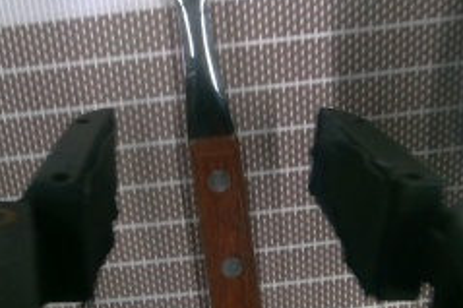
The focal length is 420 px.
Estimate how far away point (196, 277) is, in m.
0.138
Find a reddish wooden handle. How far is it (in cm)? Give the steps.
Location: (214, 152)
Opposite edges: (204, 246), (250, 239)
Size in pixels = sqrt((250 - 204)**2 + (246 - 239)**2) = 47 px
Real size ~ 1.3 cm
Distance = focal length * real size / size in pixels = 420 * 1.3 / 47 = 11.6 cm
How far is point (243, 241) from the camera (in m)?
0.121
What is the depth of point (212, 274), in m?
0.124
